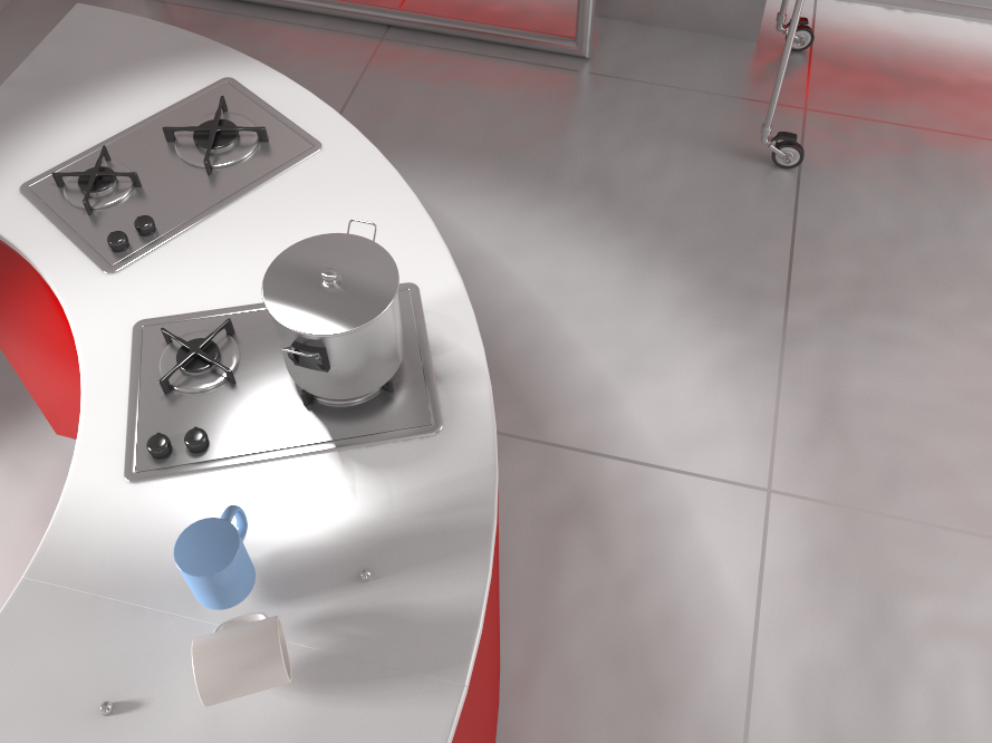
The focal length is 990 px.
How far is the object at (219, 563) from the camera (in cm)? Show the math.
Endpoints: (200, 519), (239, 603)
Physical size ≈ 11.8 cm
Size in the image = sqrt((239 - 200)^2 + (603 - 519)^2) = 93 px
Distance from the camera = focal length * physical size / size in the image = 990 * 11.8 / 93 = 125.6 cm
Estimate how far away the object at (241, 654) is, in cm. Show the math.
Endpoints: (193, 670), (286, 643)
Physical size ≈ 11.7 cm
Size in the image = sqrt((286 - 193)^2 + (670 - 643)^2) = 97 px
Distance from the camera = focal length * physical size / size in the image = 990 * 11.7 / 97 = 119.4 cm
